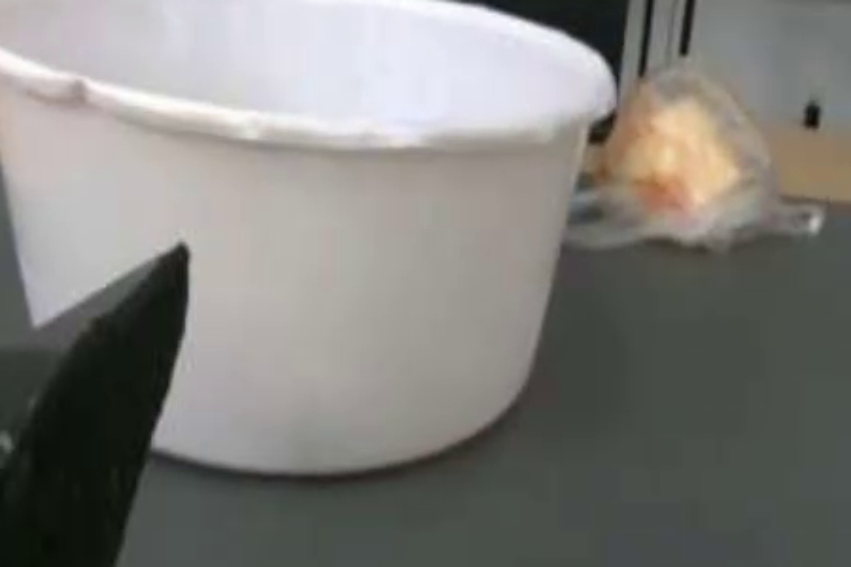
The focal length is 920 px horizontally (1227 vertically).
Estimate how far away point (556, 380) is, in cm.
36.3
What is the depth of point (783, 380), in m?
0.388
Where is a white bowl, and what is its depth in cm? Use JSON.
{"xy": [358, 154], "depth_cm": 24.0}
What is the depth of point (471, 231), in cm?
26.9
